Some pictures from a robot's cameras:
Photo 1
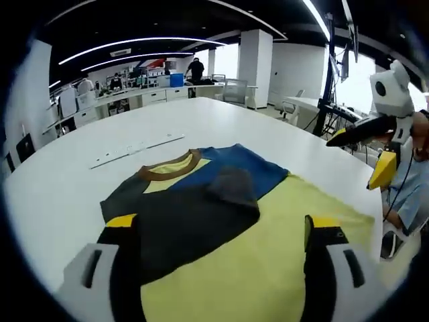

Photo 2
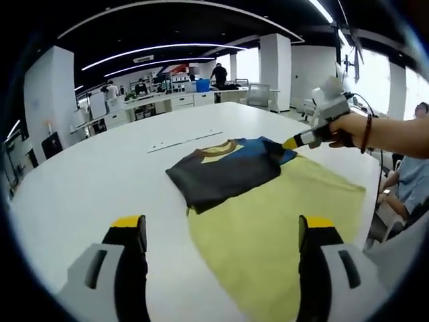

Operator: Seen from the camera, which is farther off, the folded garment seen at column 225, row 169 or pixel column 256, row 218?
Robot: The folded garment seen at column 225, row 169.
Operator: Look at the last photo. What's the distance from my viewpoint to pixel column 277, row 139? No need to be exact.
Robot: Around 487 millimetres.
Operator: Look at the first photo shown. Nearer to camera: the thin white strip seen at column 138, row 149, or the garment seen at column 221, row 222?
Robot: The garment.
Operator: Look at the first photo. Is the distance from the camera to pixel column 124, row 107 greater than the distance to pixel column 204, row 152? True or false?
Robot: True.
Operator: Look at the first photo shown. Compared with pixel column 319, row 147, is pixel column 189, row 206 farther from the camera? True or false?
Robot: False.
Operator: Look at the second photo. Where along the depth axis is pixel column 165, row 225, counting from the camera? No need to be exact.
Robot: Around 209 millimetres.
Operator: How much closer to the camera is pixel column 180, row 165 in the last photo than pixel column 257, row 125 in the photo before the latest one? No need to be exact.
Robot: 164 millimetres.
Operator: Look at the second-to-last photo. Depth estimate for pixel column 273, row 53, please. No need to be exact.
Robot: Around 3900 millimetres.
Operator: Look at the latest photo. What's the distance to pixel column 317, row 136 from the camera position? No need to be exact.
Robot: Around 224 millimetres.
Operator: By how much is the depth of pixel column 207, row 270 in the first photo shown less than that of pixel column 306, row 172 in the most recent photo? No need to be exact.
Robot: 188 millimetres.
